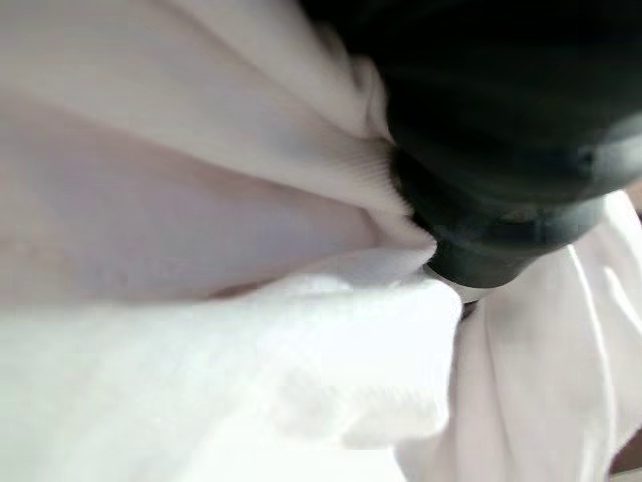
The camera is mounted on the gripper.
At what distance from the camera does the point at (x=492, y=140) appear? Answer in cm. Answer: 5.4 cm
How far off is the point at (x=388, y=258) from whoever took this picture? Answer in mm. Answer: 68 mm
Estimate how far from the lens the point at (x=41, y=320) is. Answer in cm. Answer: 6.9 cm
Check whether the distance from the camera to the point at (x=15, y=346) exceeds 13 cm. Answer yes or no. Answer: no
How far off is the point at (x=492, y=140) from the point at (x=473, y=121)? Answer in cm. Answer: 0.5 cm
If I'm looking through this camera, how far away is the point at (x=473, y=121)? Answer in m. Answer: 0.052 m
